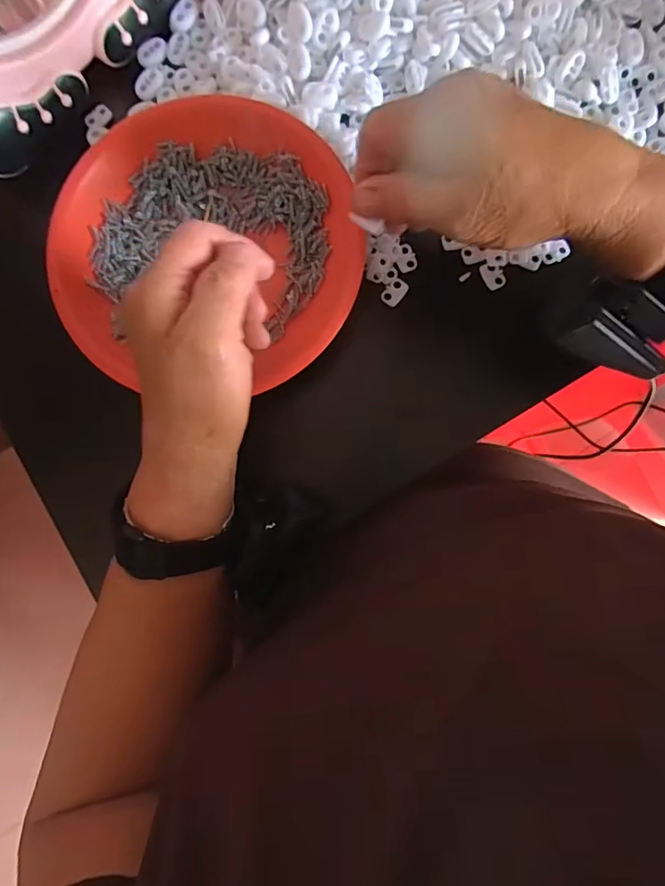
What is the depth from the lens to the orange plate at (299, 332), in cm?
31.2
